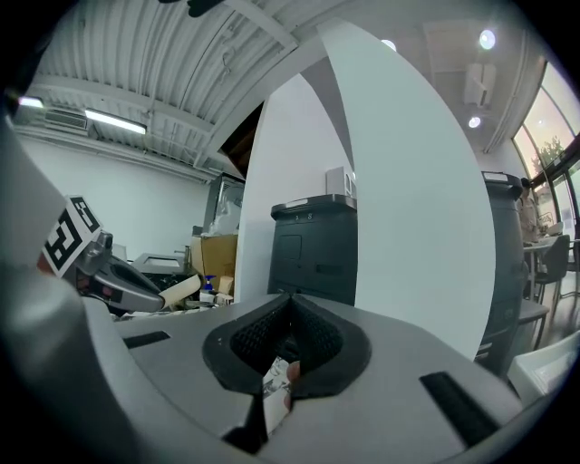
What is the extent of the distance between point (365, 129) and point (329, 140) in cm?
239.6

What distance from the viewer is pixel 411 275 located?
0.150 meters

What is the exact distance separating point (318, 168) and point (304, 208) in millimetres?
1293

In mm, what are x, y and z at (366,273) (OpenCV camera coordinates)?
(119, 71, 195)

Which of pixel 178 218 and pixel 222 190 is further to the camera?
pixel 178 218

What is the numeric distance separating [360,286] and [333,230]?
0.414 meters

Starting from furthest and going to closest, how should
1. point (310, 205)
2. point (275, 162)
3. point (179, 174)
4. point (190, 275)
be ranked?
point (179, 174) > point (275, 162) > point (190, 275) > point (310, 205)

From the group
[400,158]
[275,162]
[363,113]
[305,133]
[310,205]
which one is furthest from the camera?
[305,133]

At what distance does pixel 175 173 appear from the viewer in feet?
8.246

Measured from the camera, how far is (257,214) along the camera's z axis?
0.975 metres

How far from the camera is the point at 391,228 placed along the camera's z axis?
0.180 m

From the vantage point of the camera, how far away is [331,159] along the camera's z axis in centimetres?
207.2

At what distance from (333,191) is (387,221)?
169.4 cm

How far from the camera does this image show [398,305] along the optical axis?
0.153 meters

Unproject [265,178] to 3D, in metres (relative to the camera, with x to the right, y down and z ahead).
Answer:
(-0.207, -0.392, 1.038)

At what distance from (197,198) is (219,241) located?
2.915 metres

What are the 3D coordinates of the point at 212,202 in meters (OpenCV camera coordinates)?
(-1.071, -0.354, 1.701)

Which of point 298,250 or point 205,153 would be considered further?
point 205,153

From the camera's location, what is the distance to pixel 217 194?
5.349ft

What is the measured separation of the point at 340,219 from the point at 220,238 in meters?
0.785

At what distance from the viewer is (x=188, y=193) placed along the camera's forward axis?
283.6 cm

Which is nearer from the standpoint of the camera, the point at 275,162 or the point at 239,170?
the point at 275,162

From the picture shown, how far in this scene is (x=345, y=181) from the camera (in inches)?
66.64
